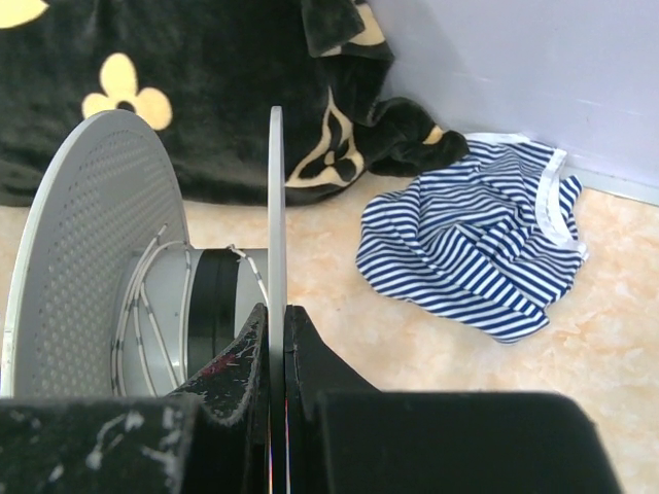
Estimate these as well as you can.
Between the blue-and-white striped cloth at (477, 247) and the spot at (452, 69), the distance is 20.6 centimeters.
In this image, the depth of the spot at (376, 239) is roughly 52.9 centimeters.
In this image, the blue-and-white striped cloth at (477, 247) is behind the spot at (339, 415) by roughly 45.4 centimeters.
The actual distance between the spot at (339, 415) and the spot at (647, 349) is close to 53.8 centimeters.
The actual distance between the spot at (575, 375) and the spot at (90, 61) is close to 58.9 centimeters.
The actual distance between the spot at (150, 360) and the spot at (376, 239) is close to 39.4 centimeters.
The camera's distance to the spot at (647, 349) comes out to 46.2 centimeters.
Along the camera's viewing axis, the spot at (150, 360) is 15.7 centimeters out.
